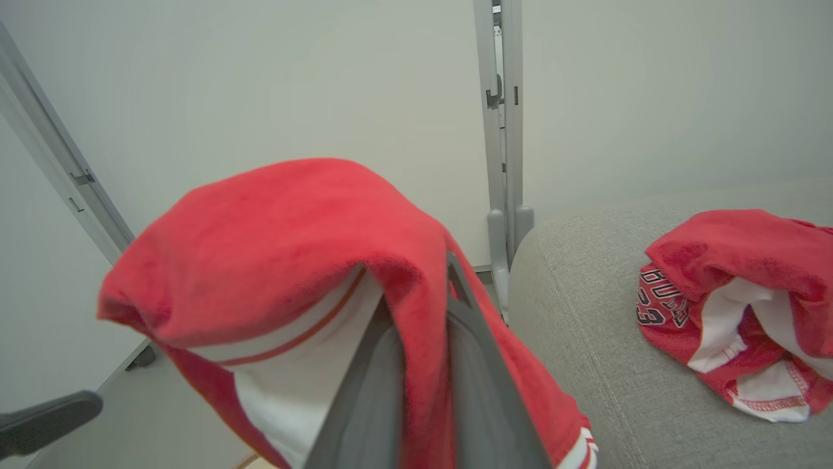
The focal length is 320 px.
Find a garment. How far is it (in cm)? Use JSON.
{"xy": [736, 279], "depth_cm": 20.4}
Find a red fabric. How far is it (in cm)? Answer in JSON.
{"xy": [264, 236], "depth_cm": 8.4}
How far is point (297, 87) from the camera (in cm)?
64.6
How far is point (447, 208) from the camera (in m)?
0.766
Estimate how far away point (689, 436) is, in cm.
20.5
